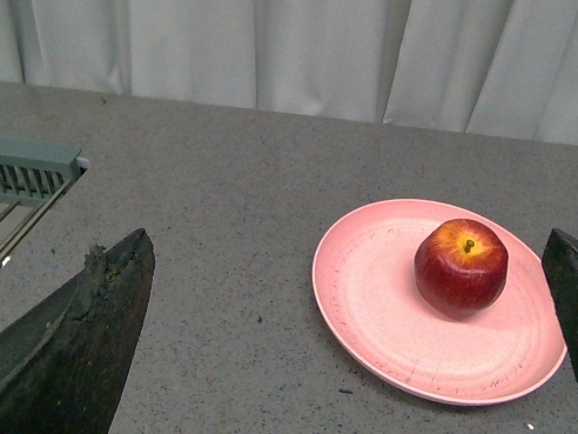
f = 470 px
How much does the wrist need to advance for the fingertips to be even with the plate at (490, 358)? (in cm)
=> 17.6 cm.
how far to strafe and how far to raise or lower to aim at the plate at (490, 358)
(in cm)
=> 15.0 cm right, then 27.3 cm down.
